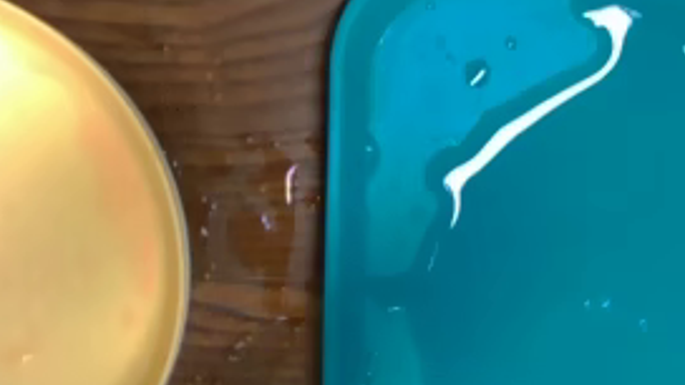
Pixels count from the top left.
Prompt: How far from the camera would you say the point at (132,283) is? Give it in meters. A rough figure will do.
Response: approximately 0.29 m

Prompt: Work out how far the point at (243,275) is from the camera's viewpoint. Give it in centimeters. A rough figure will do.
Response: approximately 30 cm

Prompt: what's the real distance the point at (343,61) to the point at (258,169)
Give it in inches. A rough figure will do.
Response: approximately 2 in

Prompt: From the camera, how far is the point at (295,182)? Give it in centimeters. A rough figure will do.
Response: approximately 30 cm

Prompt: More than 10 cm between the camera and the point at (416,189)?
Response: yes

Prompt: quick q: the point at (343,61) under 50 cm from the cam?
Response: yes

